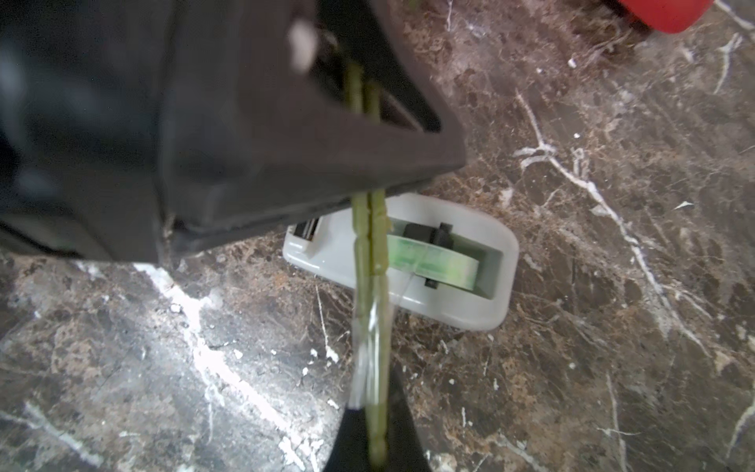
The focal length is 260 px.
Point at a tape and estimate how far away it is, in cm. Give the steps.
Pixel: (415, 256)
Edge pixels: (426, 277), (435, 245)
Span in pixels = √((435 − 426)² + (277 − 245)²) = 33 px
Physical span ≈ 1.3 cm
Distance = focal length × physical span / span in pixels = 260 × 1.3 / 33 = 10.2 cm
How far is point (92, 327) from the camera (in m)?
0.14
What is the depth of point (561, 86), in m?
0.20
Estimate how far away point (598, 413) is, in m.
0.18
